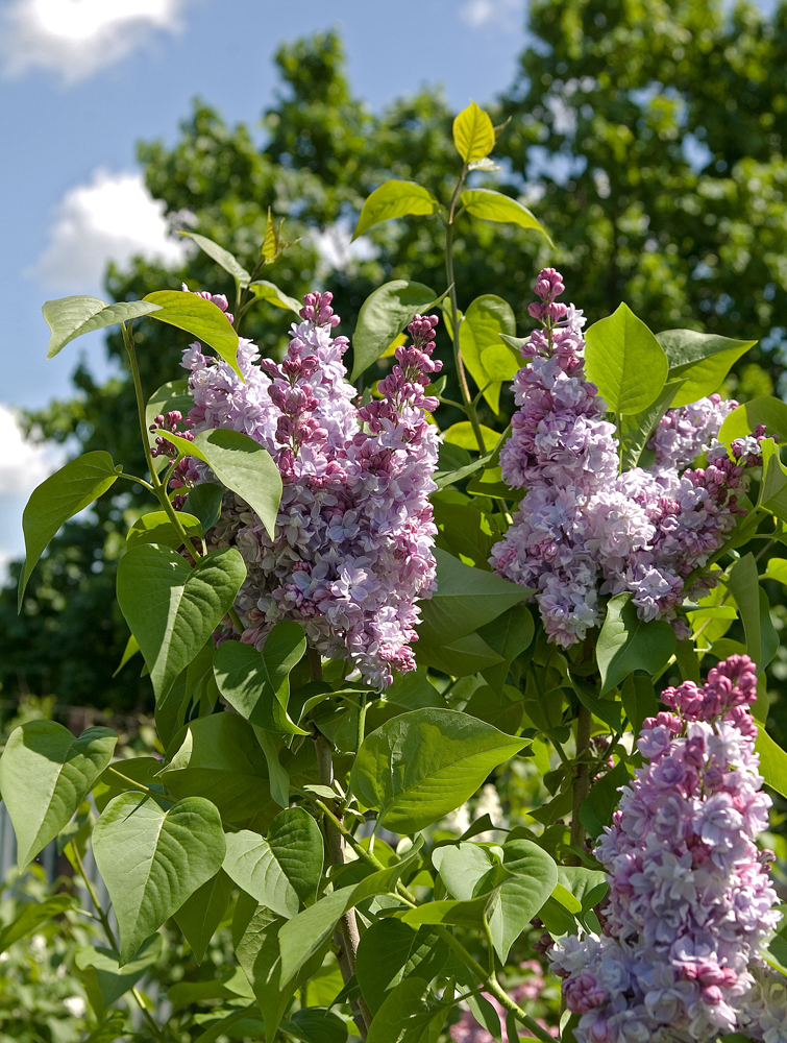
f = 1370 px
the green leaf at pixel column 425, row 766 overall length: 8.3 cm
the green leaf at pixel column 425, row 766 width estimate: 5.1 cm
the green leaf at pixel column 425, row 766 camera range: 64.4 cm
